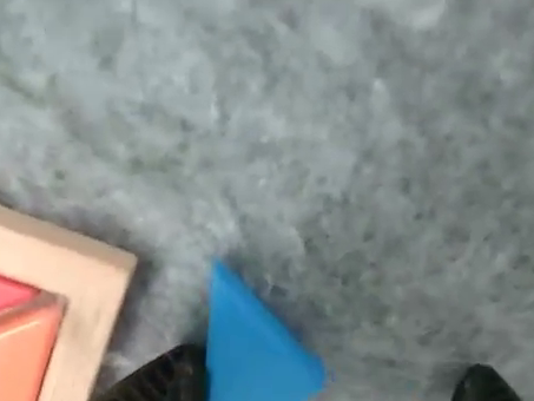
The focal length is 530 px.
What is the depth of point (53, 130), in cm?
9.7
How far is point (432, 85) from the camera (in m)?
0.09
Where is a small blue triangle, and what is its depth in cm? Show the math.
Position in the image: (262, 372)
Edges: (207, 360), (322, 366)
Apparent size = √((322 − 207)² + (366 − 360)²) = 115 px
Physical size ≈ 2.4 cm
Depth = focal length × physical size ÷ apparent size = 530 × 2.4 ÷ 115 = 11.1 cm
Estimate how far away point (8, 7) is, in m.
0.09
